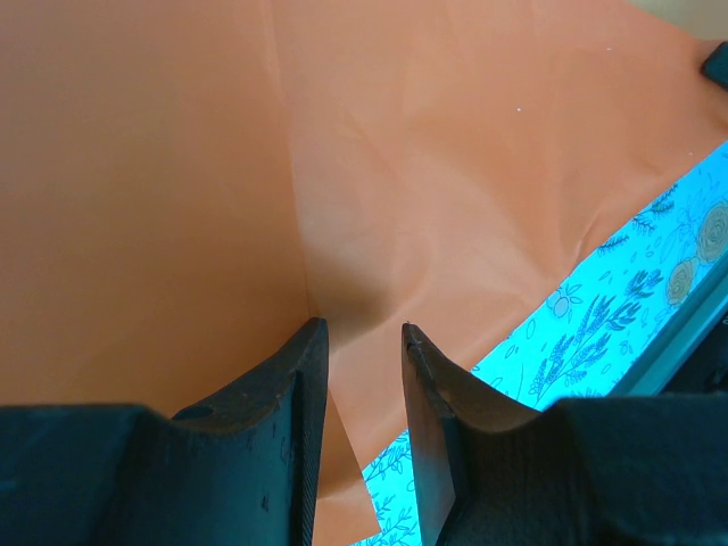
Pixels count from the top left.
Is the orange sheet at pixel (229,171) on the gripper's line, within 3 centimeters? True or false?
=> false
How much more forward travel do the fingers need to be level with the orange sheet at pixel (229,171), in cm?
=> approx. 2.4 centimeters
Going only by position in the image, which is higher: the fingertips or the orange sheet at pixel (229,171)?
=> the orange sheet at pixel (229,171)
